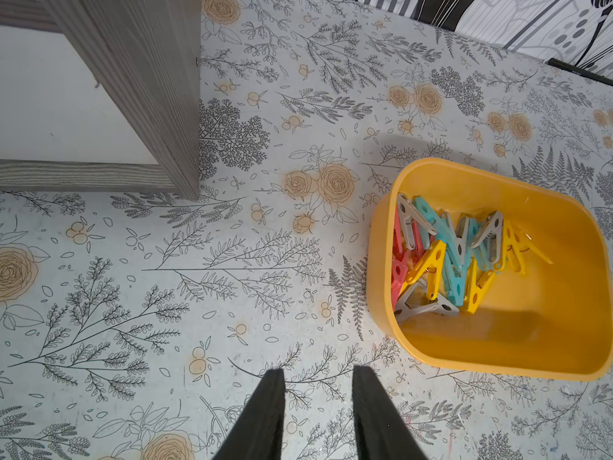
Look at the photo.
The z-distance from the camera to the spot at column 19, row 58 is 12 cm.
Taking depth into account, the spot at column 276, row 158 and the spot at column 19, row 58 are 18 cm apart.
Measured from the camera, the spot at column 240, row 263 is 24 cm away.
From the spot at column 316, row 167 to the spot at column 123, row 216 it is 18 cm.
The straight-line distance between the spot at column 271, row 181 and the spot at column 240, row 263 is 8 cm.
Checking the spot at column 123, row 216 against the spot at column 276, row 158, the one with less depth is the spot at column 123, row 216.
